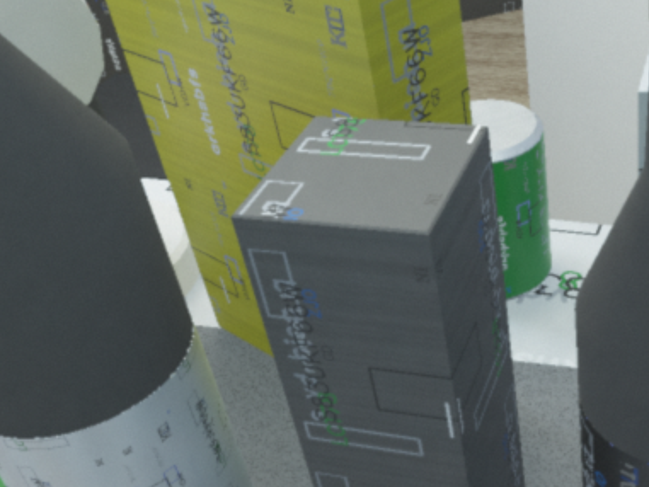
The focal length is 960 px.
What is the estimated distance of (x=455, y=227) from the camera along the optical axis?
12.44 inches

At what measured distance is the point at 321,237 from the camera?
1.022 feet

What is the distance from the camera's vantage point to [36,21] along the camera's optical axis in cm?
55.0

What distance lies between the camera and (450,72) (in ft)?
1.38

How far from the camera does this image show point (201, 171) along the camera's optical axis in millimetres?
544

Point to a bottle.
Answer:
(53, 317)

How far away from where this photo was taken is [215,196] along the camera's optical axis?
1.799 feet

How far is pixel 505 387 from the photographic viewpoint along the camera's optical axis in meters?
0.40

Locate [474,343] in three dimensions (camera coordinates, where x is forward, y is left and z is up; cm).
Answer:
(34.8, -5.5, -3.6)

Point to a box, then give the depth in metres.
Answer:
(397, 360), 0.331 metres

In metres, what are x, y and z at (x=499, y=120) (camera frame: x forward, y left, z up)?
(0.576, -0.106, 0.075)

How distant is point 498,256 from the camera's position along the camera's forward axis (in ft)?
1.21
